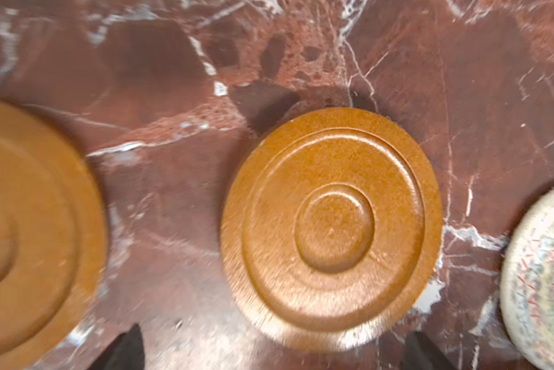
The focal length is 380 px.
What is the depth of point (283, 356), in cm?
19.2
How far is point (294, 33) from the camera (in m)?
0.178
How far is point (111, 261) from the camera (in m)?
0.171
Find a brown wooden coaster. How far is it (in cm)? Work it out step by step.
Pixel: (332, 226)
Edge pixels: (331, 108), (331, 350)
Apparent size = 350 - 108 = 242 px
True size ≈ 10.9 cm
Distance = focal length · true size / apparent size = 380 · 10.9 / 242 = 17.1 cm
